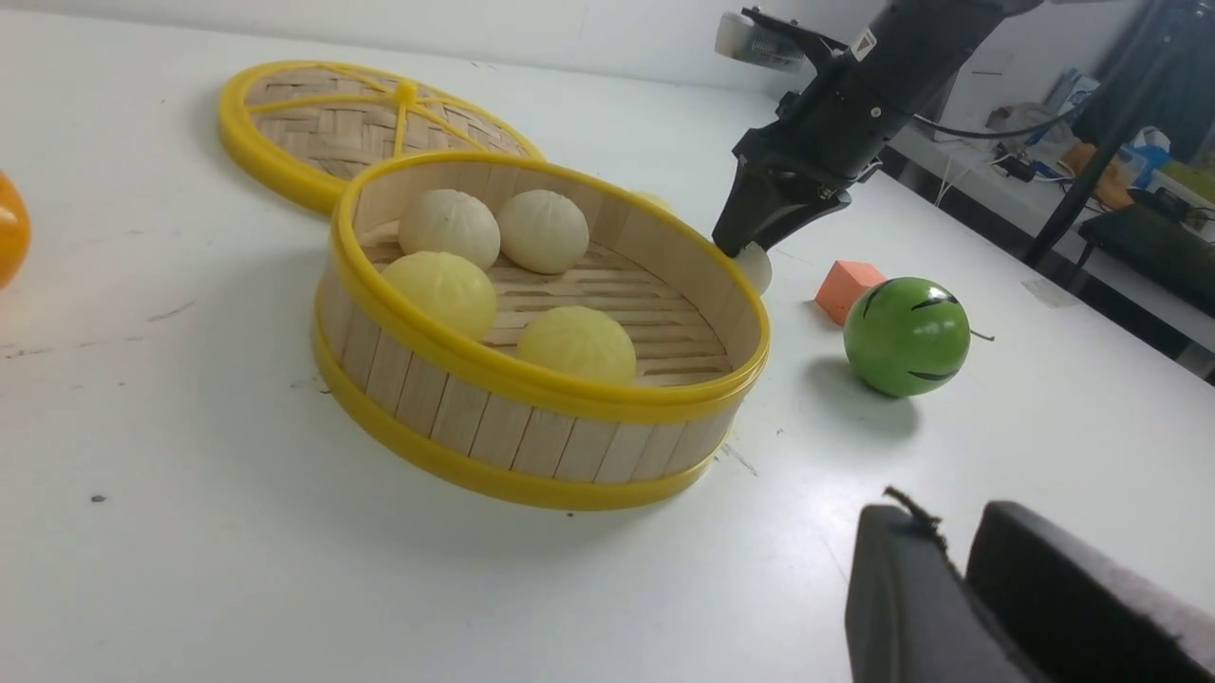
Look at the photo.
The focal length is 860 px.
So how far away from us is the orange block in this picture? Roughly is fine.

24 in

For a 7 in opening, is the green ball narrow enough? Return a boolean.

true

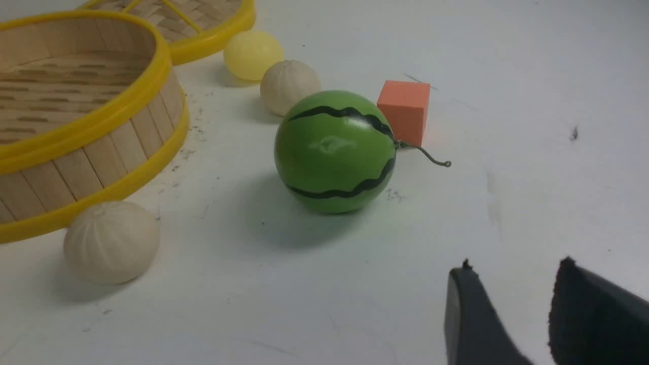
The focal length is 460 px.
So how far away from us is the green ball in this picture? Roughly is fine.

10 in

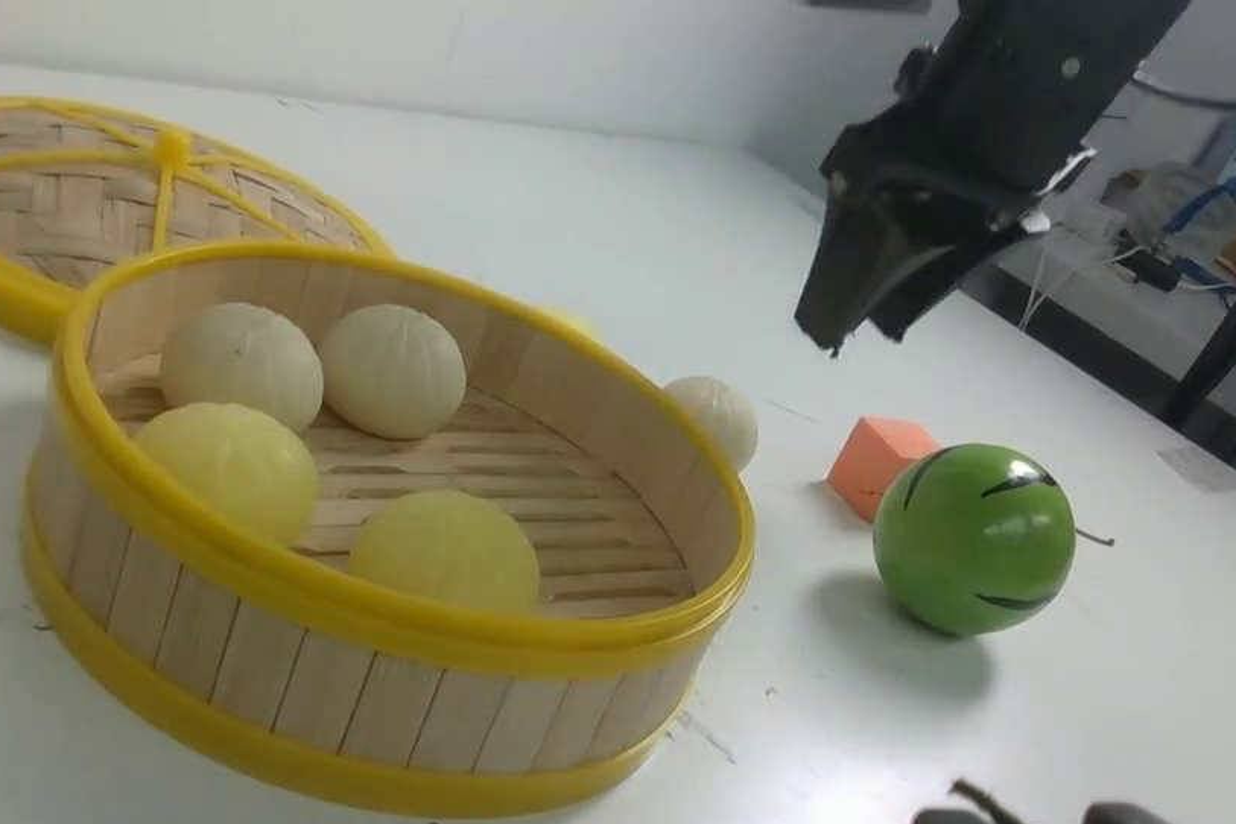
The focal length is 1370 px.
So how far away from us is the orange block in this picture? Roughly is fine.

24 in

